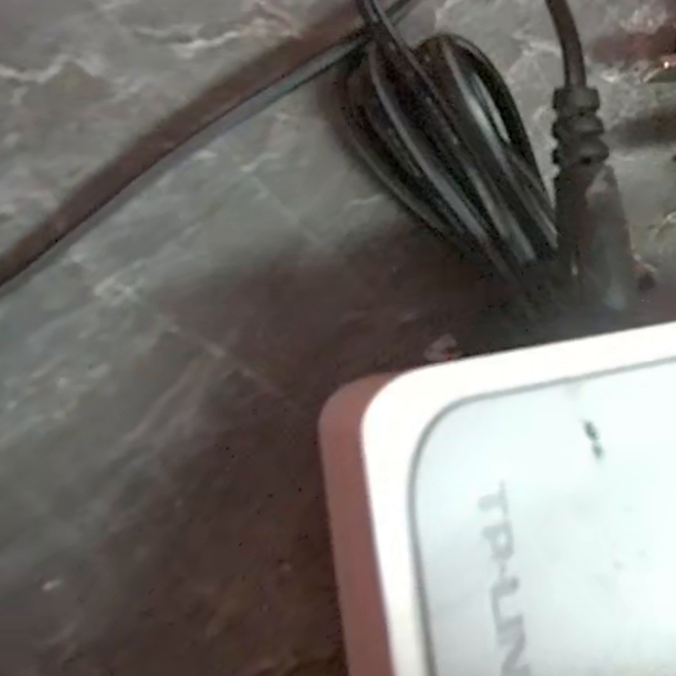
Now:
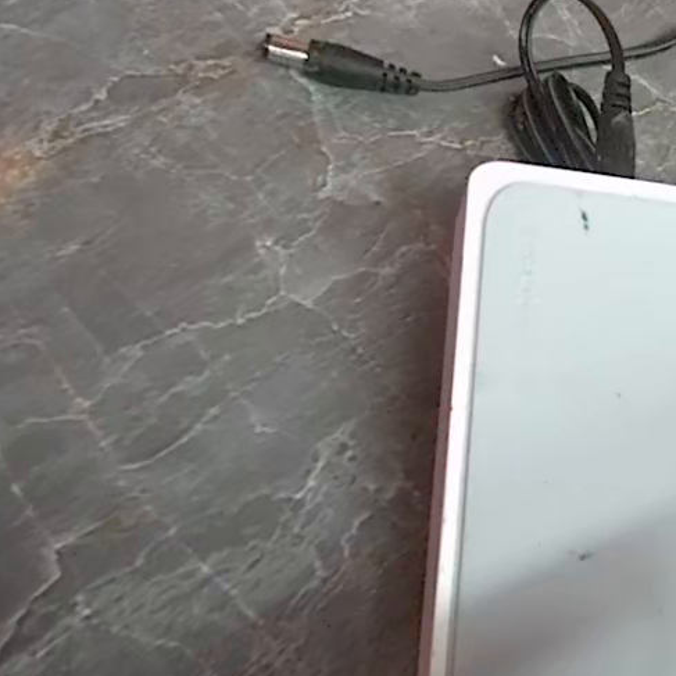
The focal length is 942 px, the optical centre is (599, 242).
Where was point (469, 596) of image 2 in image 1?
out of view
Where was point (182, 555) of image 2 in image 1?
out of view
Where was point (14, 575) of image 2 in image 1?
out of view
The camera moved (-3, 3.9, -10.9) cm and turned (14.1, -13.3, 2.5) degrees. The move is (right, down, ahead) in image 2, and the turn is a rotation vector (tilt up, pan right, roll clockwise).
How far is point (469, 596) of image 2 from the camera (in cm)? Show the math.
Same point in image 1: out of view, so can't triangulate
Estimated depth ≈ 14.8 cm
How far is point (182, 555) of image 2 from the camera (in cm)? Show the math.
Same point in image 1: out of view, so can't triangulate
Estimated depth ≈ 16.5 cm
